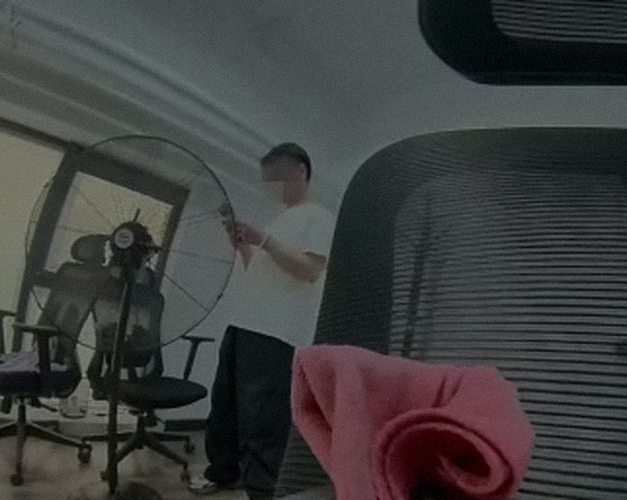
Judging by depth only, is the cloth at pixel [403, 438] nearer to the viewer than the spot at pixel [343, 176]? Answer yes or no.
yes
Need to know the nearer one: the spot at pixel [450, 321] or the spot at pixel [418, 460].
spot at pixel [418, 460]
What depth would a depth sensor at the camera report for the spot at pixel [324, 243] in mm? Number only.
1338
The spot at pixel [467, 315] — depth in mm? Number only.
138
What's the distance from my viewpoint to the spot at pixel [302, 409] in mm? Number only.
96
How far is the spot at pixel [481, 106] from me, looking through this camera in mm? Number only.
1937
